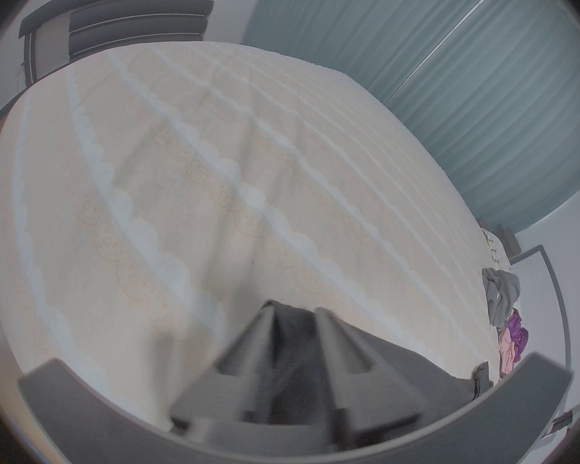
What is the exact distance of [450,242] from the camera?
0.299 metres

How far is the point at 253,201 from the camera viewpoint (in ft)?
0.416

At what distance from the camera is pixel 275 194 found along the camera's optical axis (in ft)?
0.455

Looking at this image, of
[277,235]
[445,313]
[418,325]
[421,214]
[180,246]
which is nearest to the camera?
[180,246]

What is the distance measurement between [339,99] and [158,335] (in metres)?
0.535

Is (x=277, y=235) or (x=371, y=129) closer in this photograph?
(x=277, y=235)

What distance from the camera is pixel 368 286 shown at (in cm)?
14.3

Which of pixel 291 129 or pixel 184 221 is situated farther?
pixel 291 129

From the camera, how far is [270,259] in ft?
0.374

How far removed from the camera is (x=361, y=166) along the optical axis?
231mm

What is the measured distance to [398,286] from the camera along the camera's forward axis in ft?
0.526

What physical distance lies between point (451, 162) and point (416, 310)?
60.15 inches

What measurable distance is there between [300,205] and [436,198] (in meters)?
0.460

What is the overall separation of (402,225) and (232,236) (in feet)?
0.722

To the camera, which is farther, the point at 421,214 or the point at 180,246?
the point at 421,214

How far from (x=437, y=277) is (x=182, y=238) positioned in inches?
12.47

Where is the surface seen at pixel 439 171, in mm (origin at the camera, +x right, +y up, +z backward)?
(785, 311, -689)

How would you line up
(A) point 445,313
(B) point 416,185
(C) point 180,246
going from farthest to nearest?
(B) point 416,185 → (A) point 445,313 → (C) point 180,246

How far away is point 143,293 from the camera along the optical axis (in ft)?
0.240

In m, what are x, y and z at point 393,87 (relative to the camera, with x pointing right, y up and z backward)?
(0.764, 1.069, -0.899)

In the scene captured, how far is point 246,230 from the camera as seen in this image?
4.53 inches

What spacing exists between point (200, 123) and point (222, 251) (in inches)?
4.94

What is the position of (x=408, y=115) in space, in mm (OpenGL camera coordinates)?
(894, 873, -973)
